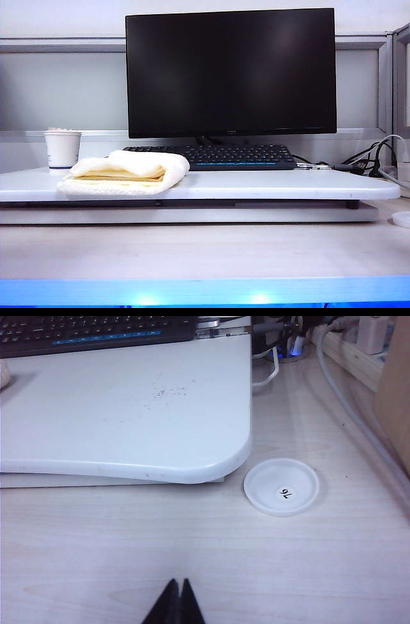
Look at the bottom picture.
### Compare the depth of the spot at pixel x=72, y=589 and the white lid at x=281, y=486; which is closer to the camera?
spot at pixel x=72, y=589

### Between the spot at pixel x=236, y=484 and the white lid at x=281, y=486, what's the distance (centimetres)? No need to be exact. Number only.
4

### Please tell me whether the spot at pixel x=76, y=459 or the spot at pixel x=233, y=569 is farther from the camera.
spot at pixel x=76, y=459

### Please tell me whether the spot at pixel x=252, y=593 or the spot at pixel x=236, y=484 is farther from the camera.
spot at pixel x=236, y=484

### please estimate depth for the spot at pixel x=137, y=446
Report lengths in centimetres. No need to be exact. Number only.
27

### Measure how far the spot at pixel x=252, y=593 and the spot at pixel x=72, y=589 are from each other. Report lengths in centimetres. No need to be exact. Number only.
14

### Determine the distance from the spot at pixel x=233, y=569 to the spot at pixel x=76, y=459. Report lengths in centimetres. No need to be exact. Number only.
17

